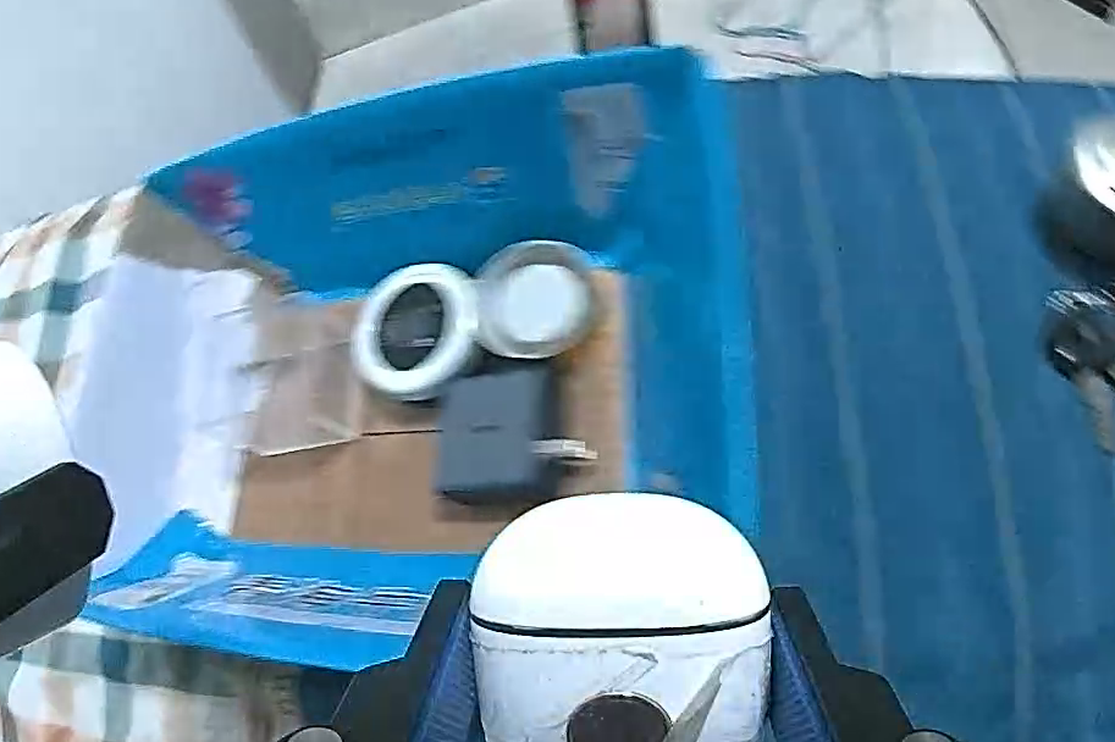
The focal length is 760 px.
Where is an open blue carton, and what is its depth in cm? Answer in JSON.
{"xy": [430, 167], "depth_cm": 35.0}
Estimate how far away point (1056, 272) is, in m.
0.34
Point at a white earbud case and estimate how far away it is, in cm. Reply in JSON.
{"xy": [622, 662], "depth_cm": 9.8}
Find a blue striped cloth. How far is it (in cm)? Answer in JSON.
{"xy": [992, 436], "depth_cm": 31.9}
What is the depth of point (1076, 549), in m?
0.29
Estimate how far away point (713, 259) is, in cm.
26.4
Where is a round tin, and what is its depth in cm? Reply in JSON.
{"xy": [542, 302], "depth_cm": 36.0}
